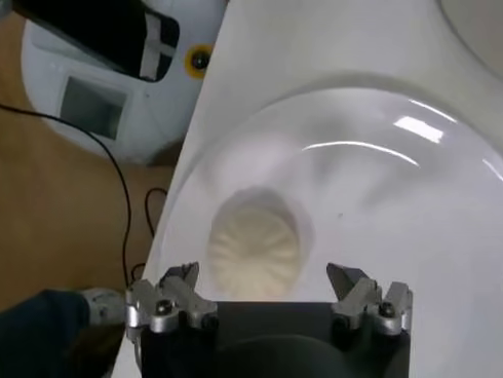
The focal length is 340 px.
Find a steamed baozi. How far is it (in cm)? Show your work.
Location: (254, 243)
Edges: (207, 254), (299, 254)
Span in pixels = 299 - 207 = 92 px
True span ≈ 7.3 cm
Distance from the camera = focal length · true span / span in pixels = 340 · 7.3 / 92 = 27.0 cm
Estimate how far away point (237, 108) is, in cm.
31.5
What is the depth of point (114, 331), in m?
1.075
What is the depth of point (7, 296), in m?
1.148
